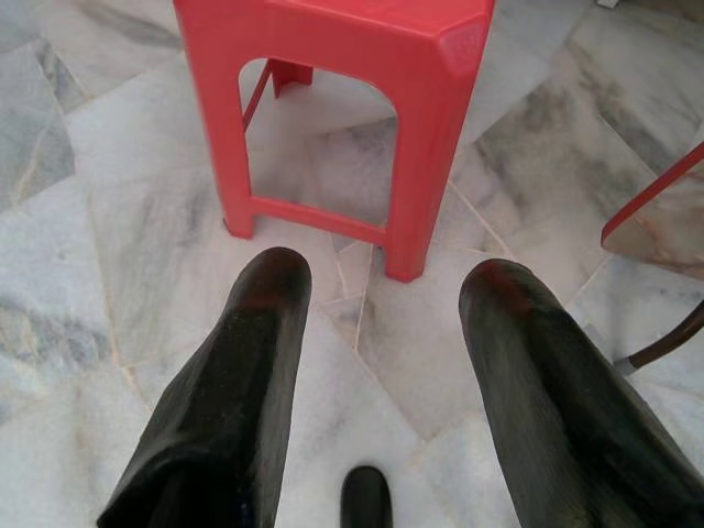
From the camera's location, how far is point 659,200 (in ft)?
1.353

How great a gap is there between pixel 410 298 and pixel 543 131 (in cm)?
43.2

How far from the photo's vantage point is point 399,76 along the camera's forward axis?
369 mm

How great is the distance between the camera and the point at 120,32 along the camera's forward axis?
0.895 meters

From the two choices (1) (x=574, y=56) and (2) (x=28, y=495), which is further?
(1) (x=574, y=56)

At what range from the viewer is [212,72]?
42.7cm

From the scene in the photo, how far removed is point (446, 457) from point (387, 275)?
0.924 ft

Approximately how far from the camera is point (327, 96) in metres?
0.869

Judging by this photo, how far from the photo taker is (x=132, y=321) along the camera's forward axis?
0.694 m

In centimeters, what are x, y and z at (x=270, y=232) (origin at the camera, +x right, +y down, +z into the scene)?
(-14.7, -5.4, 75.6)

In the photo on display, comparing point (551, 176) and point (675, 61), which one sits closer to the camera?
point (551, 176)

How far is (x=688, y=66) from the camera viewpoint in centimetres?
91.8

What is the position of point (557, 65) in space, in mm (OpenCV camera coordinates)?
(404, -405, 911)

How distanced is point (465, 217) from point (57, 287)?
0.679 m

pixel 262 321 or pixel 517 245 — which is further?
pixel 517 245

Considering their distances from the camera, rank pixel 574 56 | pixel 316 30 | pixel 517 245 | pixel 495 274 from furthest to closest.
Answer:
pixel 574 56 > pixel 517 245 > pixel 316 30 > pixel 495 274

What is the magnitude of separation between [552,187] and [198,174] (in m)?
0.636

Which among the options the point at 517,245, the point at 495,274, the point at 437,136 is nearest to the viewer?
the point at 495,274

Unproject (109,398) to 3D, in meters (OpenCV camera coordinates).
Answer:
(-0.362, 0.195, 0.654)

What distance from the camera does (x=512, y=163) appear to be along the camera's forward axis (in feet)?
2.737

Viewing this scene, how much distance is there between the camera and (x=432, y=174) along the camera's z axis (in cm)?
48.2

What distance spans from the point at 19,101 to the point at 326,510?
35.17 inches

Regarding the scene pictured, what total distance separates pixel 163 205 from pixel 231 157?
0.281 m
